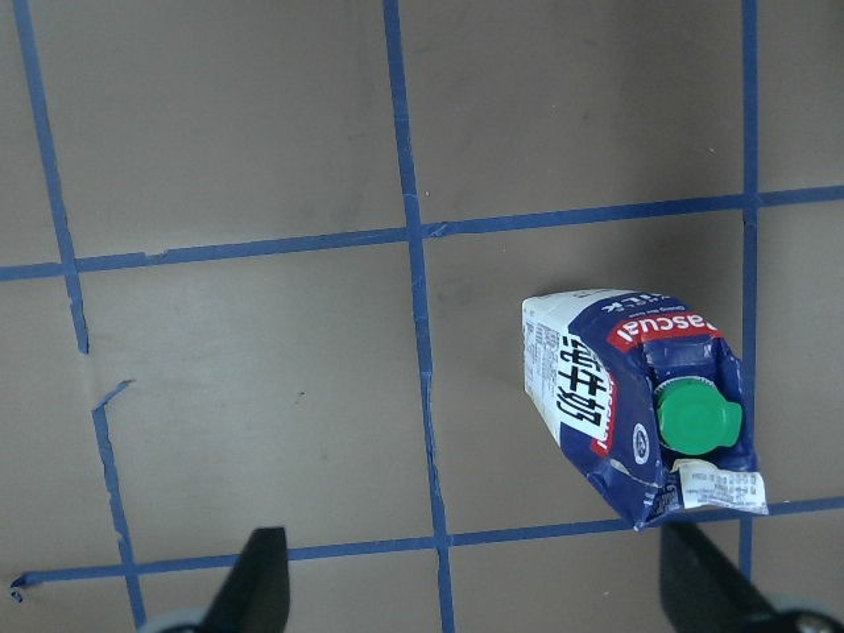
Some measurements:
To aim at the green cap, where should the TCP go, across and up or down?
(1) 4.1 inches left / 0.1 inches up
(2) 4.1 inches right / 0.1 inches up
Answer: (2) 4.1 inches right / 0.1 inches up
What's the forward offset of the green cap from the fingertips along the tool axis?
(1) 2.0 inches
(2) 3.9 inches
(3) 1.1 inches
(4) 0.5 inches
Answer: (2) 3.9 inches
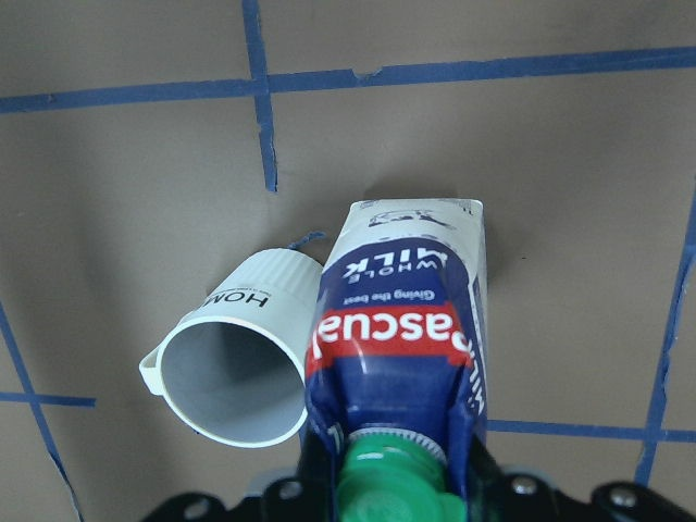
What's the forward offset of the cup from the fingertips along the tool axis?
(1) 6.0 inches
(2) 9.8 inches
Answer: (1) 6.0 inches
